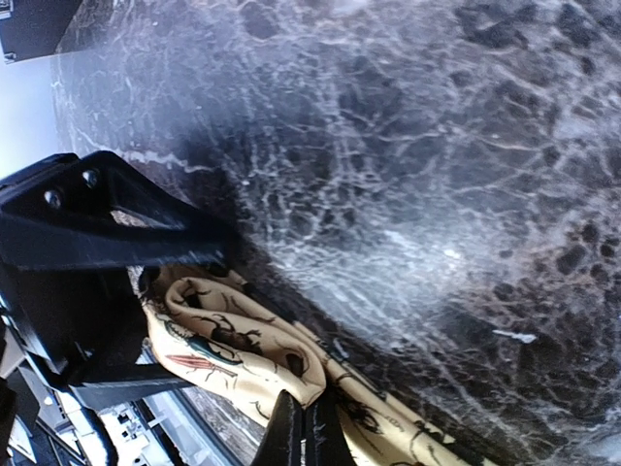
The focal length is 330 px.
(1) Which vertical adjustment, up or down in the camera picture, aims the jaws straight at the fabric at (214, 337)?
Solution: Up
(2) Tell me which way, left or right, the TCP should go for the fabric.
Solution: Left
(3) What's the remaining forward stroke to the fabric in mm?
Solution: About 11 millimetres
